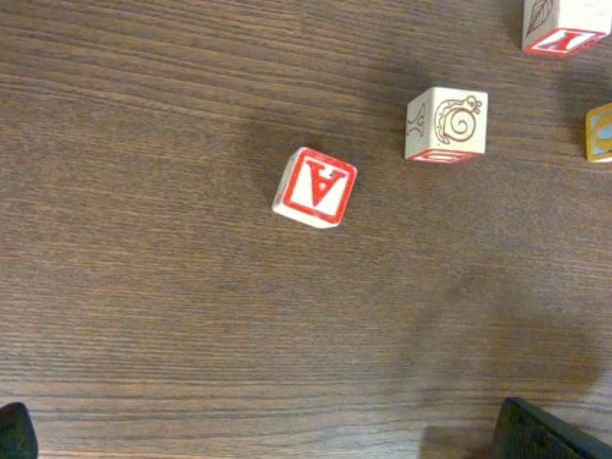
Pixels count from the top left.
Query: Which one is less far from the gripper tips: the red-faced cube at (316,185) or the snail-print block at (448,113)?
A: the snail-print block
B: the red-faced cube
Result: B: the red-faced cube
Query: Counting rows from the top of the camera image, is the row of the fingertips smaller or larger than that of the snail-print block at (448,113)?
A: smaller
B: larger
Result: B: larger
